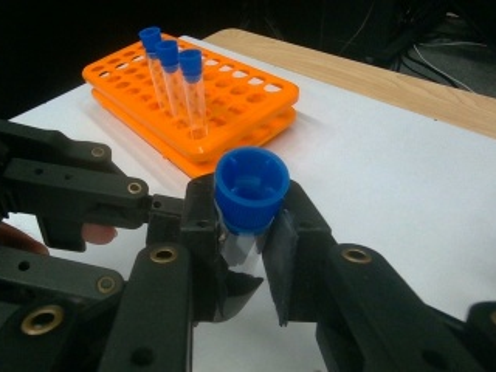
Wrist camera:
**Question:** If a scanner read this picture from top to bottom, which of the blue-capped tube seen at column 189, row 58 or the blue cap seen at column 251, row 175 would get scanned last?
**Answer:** the blue cap

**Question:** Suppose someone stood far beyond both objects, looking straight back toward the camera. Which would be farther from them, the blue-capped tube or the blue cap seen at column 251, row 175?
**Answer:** the blue cap

